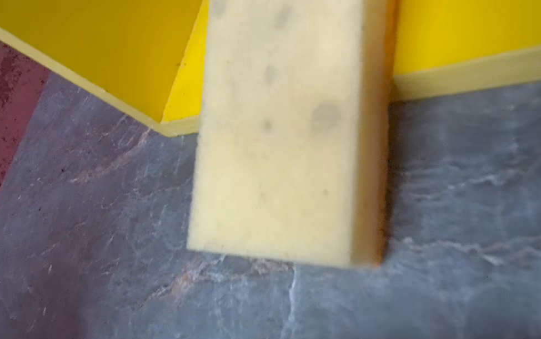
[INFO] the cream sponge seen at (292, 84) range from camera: 11.3 cm
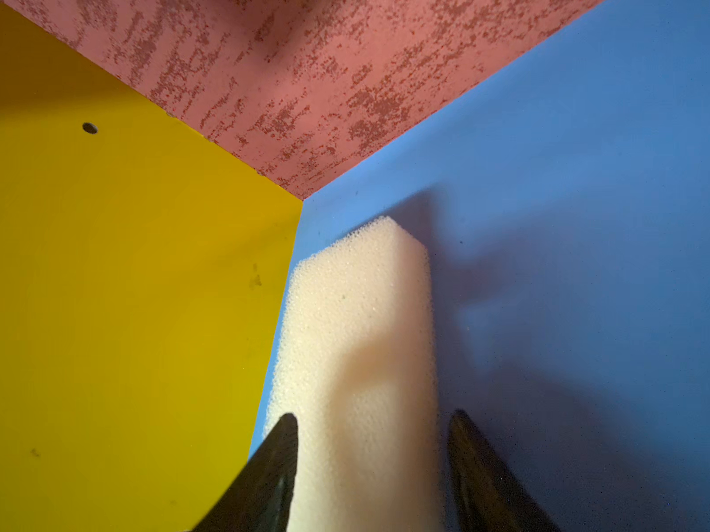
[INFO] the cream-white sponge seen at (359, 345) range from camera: 11.3 cm
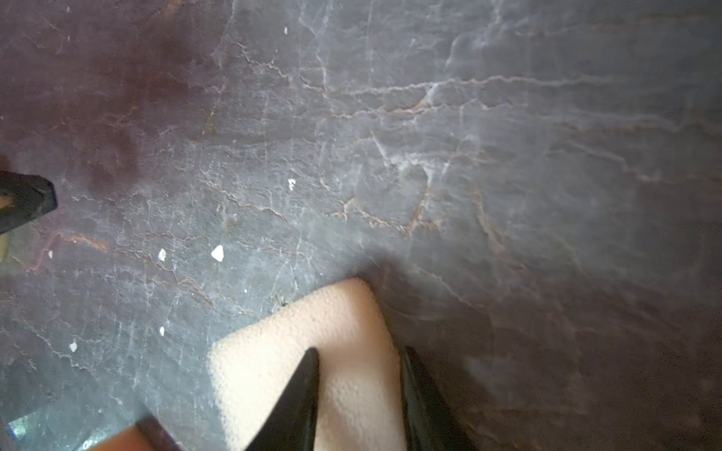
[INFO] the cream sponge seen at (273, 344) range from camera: 9.6 cm
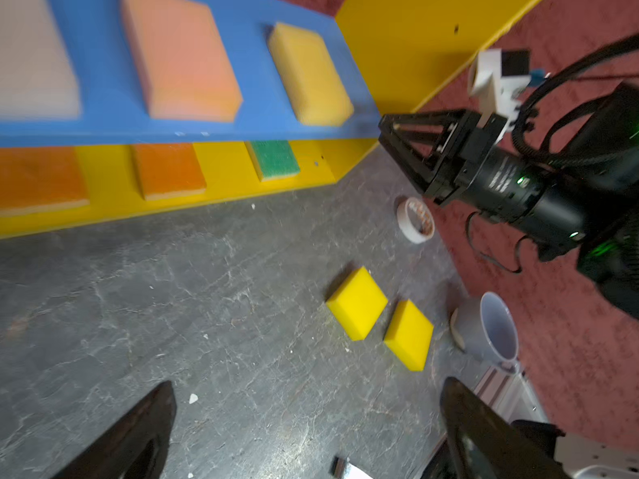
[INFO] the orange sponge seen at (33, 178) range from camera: 24.7 cm
